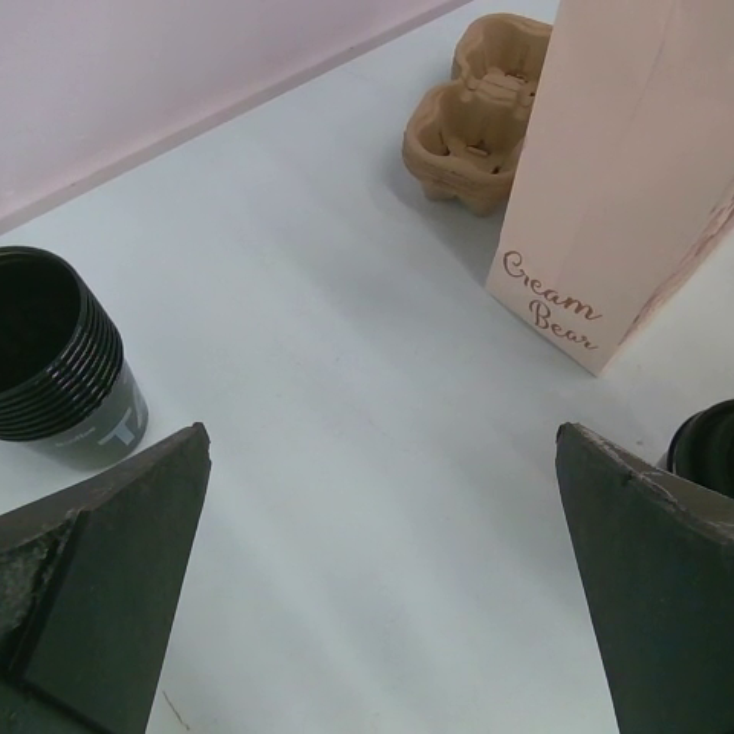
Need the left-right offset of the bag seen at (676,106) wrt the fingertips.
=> About 0.133 metres to the right, I think.
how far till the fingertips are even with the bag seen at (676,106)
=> Close to 0.181 metres.
